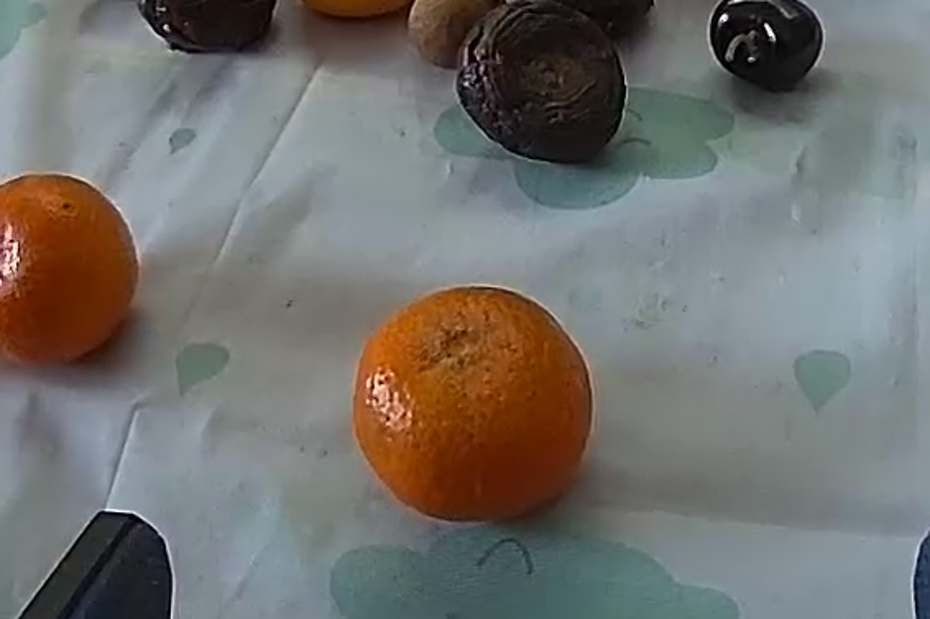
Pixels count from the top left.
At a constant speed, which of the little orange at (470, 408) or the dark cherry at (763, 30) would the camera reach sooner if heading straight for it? the little orange
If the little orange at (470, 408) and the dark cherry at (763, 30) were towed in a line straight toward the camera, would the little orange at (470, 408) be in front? yes
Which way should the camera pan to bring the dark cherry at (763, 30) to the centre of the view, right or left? right
